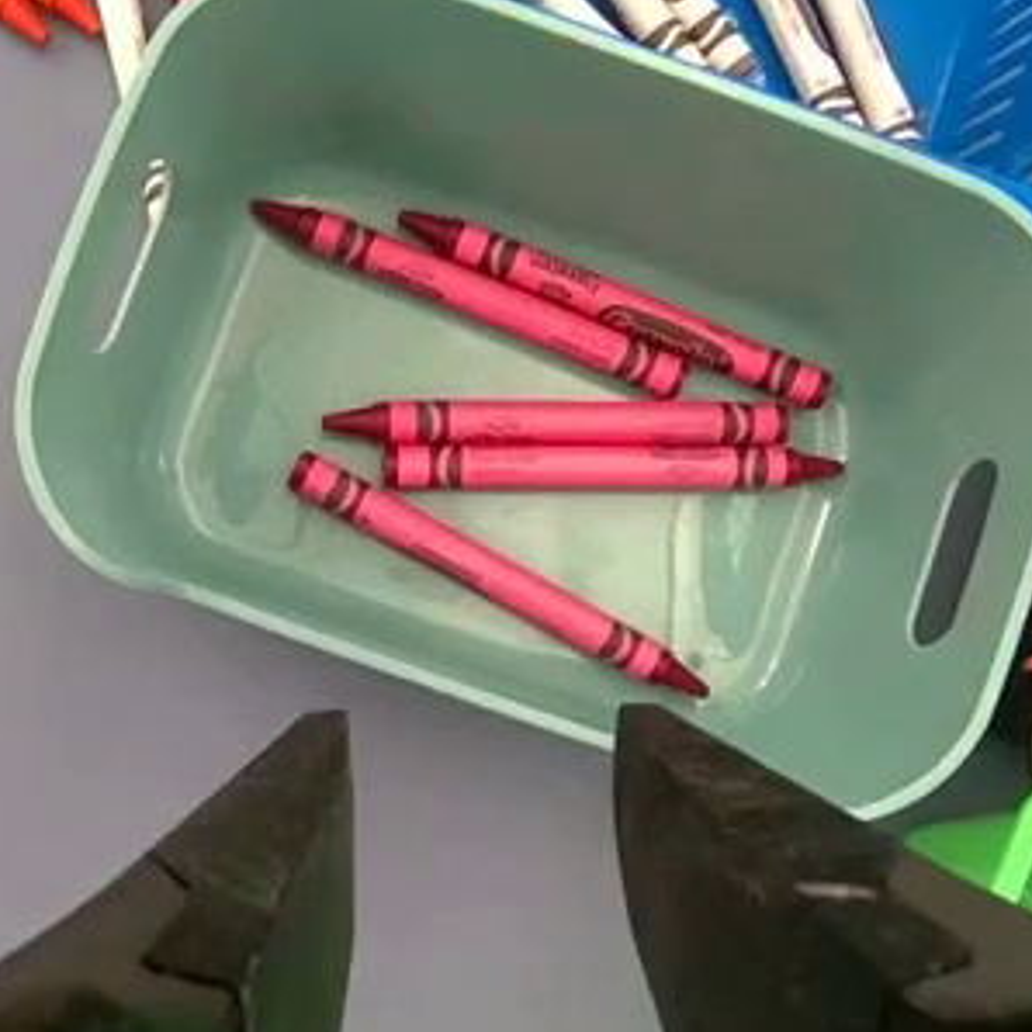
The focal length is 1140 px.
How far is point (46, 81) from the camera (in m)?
0.231
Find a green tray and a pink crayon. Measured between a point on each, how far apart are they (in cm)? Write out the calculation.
Green tray: at (372, 91), depth ≈ 20.0 cm
Pink crayon: at (503, 583), depth ≈ 21.7 cm
Offset in the image plane ≈ 9.0 cm
Depth offset = 21.7 - 20.0 = 1.7 cm
Straight-line distance = √(offset in the image plane² + depth offset²) = √(9.0² + 1.7²) = 9.2 cm
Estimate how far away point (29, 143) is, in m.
0.230
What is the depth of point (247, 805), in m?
0.084
